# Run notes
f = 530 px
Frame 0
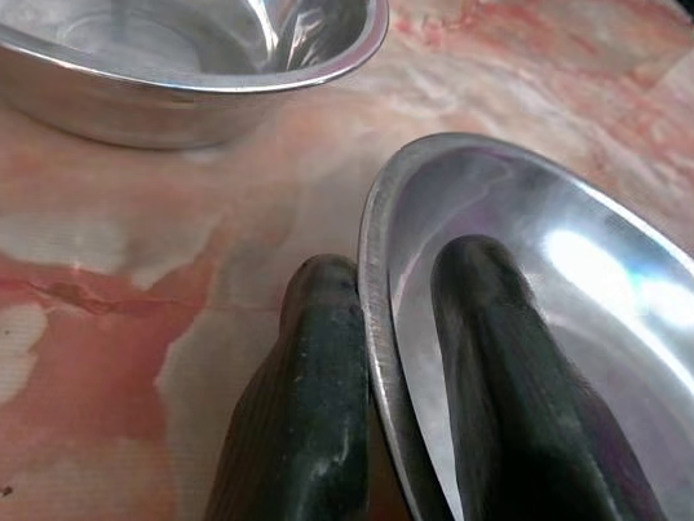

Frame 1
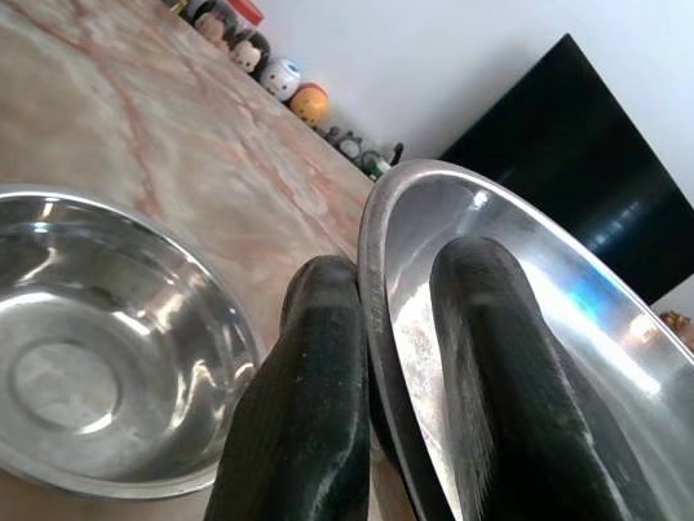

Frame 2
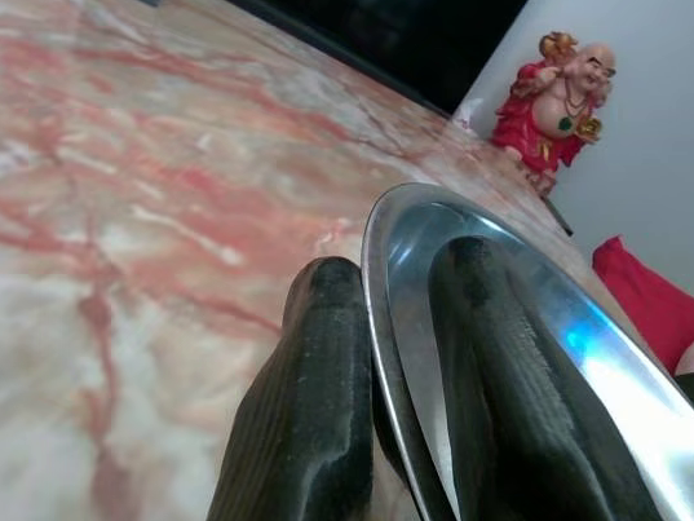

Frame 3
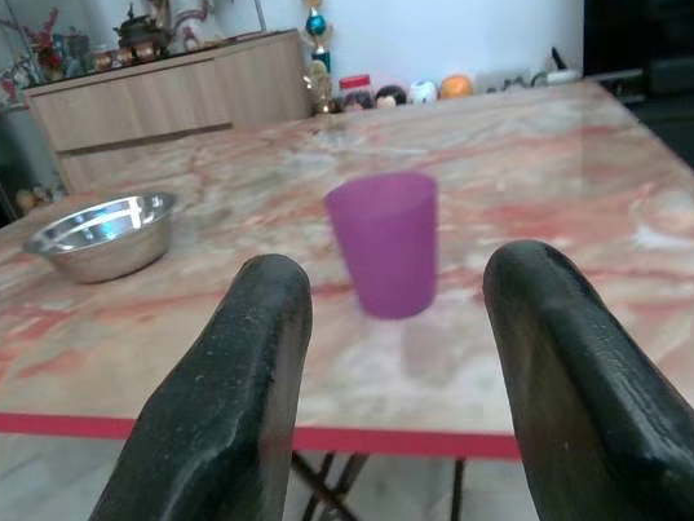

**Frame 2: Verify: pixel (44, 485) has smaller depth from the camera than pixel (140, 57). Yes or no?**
Yes.

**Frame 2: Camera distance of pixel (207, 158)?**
40.9 cm.

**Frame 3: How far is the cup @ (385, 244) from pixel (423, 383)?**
8.4 cm.

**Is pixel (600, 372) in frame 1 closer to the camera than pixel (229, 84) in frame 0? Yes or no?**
No.

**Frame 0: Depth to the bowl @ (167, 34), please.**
17.8 cm.

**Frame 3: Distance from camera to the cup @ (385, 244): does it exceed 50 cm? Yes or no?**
No.

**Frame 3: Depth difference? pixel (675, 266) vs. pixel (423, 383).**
5.1 cm.

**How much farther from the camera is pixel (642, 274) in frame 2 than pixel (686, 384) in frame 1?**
85.3 cm.

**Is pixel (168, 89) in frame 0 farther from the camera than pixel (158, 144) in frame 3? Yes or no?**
No.

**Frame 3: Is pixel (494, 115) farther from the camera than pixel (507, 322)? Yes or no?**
Yes.

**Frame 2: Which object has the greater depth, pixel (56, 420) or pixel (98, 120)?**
Pixel (98, 120).

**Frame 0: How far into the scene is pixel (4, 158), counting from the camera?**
13.7 cm.

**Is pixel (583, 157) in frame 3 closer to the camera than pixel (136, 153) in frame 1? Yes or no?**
No.

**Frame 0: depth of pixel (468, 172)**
15.5 cm.

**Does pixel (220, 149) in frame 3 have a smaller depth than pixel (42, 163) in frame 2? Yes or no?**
No.

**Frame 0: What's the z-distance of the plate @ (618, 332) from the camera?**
18.4 cm.

